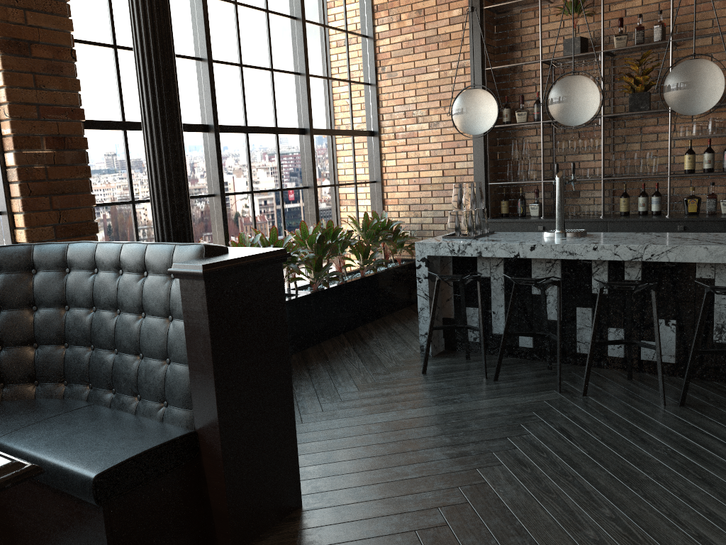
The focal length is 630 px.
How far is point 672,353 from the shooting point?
4.09 metres

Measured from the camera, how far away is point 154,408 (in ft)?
8.46

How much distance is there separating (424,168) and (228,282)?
15.5 feet

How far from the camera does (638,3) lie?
5773mm

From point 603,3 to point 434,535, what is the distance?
4987 millimetres

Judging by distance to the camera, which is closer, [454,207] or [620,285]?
[620,285]

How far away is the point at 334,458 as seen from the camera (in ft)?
10.6

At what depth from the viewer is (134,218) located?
4537 millimetres

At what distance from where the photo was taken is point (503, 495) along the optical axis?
2.78 meters

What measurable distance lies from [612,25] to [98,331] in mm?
5374

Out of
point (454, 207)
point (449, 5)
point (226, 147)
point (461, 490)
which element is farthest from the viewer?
point (449, 5)

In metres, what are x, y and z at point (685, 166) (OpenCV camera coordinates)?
(2.86, -0.94, 5.58)

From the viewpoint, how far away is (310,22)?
6.10m

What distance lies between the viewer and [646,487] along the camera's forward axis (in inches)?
109

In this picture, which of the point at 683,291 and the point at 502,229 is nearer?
the point at 683,291

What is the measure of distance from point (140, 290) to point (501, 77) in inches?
200

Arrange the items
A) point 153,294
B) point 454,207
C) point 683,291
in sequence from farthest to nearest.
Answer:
point 454,207 > point 683,291 > point 153,294

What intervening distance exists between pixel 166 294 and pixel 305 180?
3.71 m

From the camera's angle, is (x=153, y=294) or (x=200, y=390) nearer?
(x=200, y=390)

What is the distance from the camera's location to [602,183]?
5.85 metres

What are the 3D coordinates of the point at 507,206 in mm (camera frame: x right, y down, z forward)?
(1505, -684, 6557)

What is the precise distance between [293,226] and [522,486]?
12.3 ft

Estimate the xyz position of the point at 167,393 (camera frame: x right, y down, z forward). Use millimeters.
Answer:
(-789, 488, 2539)
